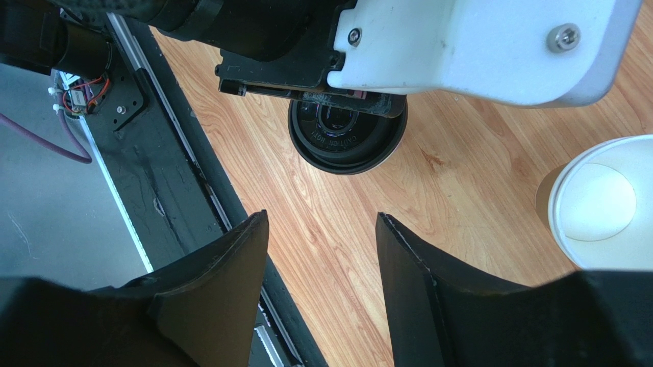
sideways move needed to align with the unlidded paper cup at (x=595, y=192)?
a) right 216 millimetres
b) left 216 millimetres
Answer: a)
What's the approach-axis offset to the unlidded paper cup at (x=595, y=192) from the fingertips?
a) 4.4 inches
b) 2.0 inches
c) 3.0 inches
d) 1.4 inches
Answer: c)
